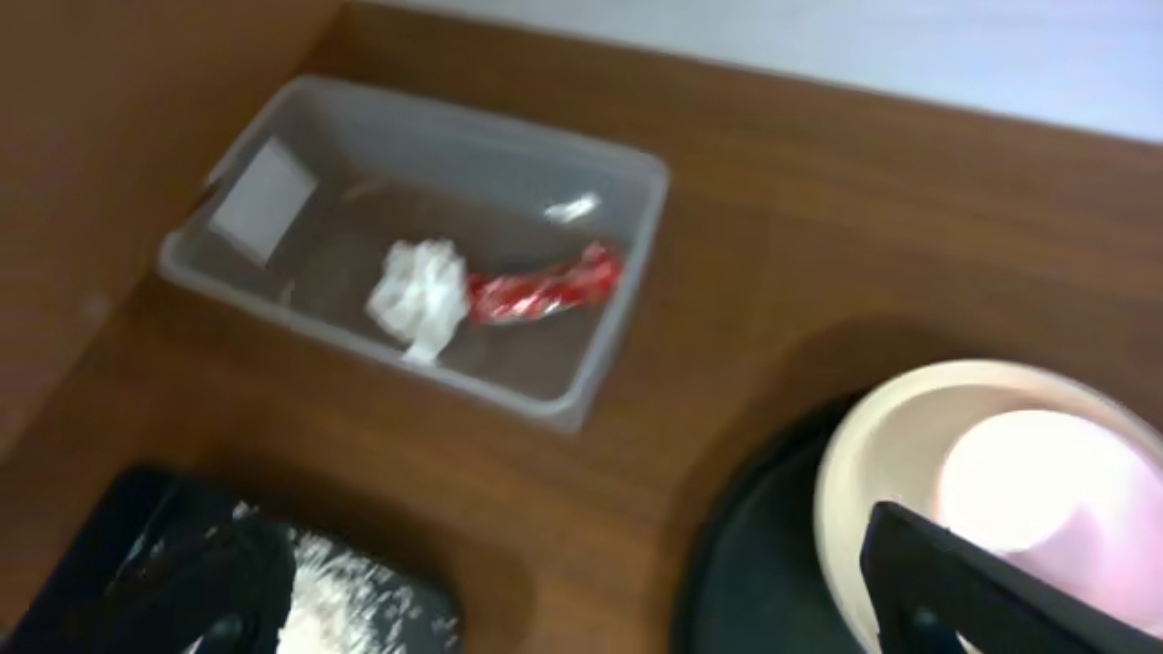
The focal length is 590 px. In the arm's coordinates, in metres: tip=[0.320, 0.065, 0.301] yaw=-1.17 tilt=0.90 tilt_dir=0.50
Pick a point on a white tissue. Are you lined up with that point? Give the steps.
White tissue: at (418, 306)
Spot straight below the gripper: (638, 587)
Error right in the image ≈ -0.154 m
Error up in the image ≈ 0.189 m
Image right, in the arm's axes = (cos(yaw), sin(yaw)) = (cos(-1.17), sin(-1.17)) = (0.390, -0.921)
Image up, in the arm's axes = (-sin(yaw), cos(yaw)) = (0.921, 0.390)
Move = error right × image right + error up × image up = -0.154 × (0.390, -0.921) + 0.189 × (0.921, 0.390) = (0.114, 0.216) m
New position = tip + move = (0.320, 0.065) + (0.114, 0.216) = (0.434, 0.281) m
Length of the move = √(0.114² + 0.216²) = 0.244 m
Lined up (within 0.02 m)? 0.244 ≥ 0.02, so no
